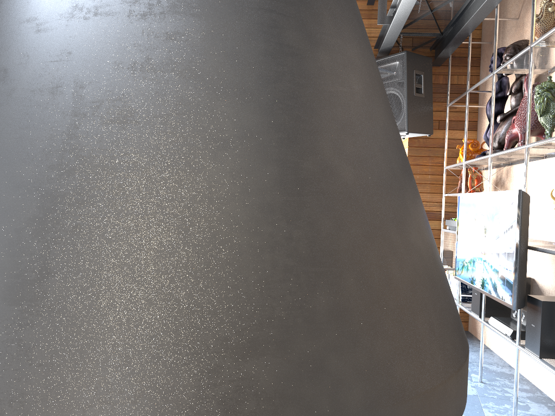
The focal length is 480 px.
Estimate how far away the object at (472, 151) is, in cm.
399.4
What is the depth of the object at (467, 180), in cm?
422.5
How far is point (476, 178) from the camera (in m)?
3.994
